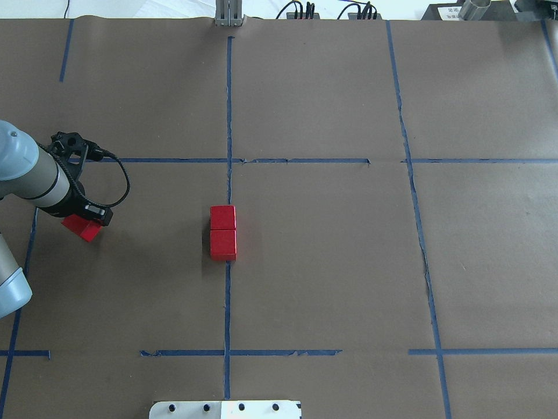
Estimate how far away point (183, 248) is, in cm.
82.7
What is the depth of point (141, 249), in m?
0.83
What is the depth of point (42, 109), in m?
0.94
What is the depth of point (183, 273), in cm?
81.0
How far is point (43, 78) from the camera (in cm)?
97.1
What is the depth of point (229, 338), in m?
0.76
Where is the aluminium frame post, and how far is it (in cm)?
(227, 13), 99.2 cm
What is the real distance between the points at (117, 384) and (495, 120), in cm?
98.4
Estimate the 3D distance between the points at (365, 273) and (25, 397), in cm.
67.5
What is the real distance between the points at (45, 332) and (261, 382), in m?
0.42
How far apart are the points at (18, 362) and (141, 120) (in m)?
0.55
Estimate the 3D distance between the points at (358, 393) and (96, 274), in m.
0.54
